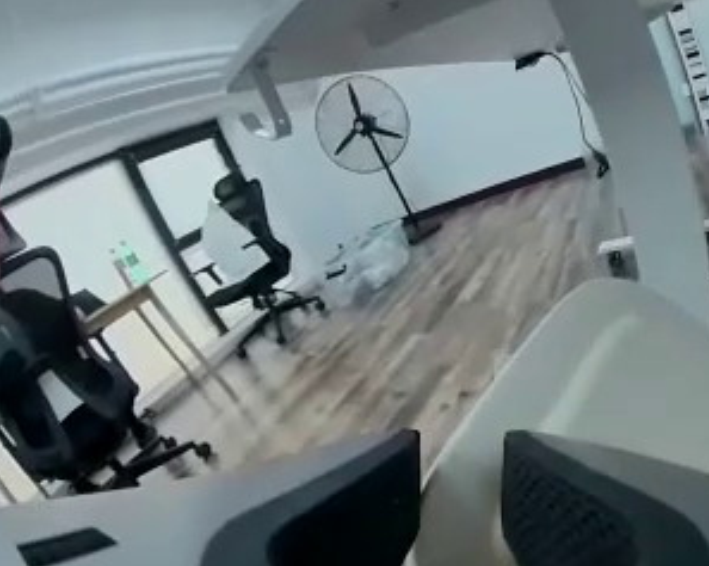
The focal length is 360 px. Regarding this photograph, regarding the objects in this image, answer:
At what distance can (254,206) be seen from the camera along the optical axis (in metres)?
2.434

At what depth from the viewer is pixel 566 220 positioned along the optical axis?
1560 mm

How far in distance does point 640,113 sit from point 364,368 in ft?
4.309

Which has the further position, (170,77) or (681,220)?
(170,77)

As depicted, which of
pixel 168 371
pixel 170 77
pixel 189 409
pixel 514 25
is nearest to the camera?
pixel 514 25

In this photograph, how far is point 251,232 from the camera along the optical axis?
7.978 ft

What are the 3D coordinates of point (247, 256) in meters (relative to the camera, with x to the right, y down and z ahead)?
(-0.681, -0.158, 2.362)

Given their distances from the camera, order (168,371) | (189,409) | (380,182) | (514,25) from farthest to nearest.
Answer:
(380,182) > (168,371) > (189,409) > (514,25)

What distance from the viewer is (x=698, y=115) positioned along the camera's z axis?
4.535ft

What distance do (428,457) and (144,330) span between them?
240.0 centimetres

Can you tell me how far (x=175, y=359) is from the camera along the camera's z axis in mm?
2428

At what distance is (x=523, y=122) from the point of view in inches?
92.74

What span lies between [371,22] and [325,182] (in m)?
3.379

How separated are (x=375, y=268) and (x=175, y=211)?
174.9 cm

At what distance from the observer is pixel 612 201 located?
57.67 inches

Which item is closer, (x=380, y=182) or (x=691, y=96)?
(x=691, y=96)

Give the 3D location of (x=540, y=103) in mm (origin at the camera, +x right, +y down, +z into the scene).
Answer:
(1305, -1335, 2197)

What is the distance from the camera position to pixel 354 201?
3.748 m

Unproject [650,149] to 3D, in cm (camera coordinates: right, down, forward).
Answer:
(21.5, -10.0, 19.5)

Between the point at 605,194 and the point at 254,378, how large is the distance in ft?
6.985

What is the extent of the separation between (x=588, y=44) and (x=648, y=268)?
0.200 m

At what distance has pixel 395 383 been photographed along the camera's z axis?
119.6 centimetres

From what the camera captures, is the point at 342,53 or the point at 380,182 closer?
the point at 342,53
